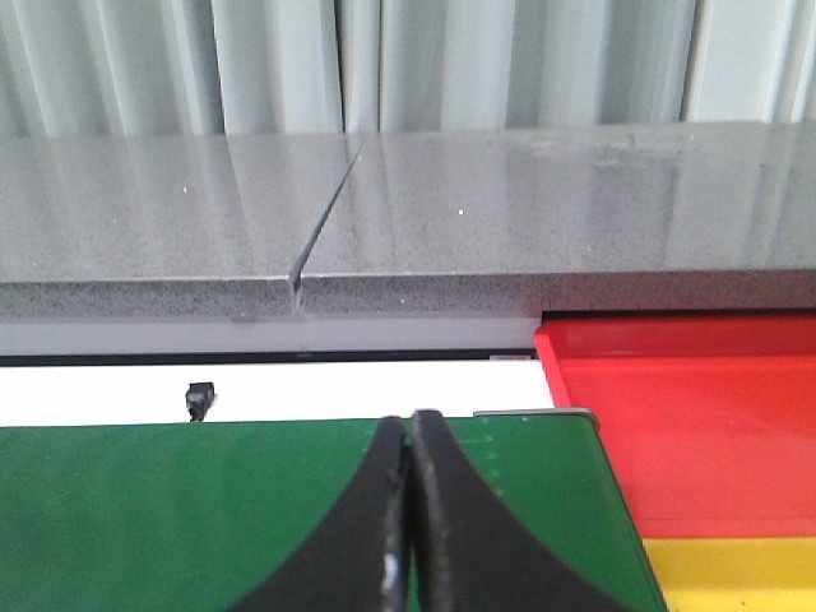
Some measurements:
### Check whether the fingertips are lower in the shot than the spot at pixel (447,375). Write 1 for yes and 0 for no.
1

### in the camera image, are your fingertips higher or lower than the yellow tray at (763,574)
higher

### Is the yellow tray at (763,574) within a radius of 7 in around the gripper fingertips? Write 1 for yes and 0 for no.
0

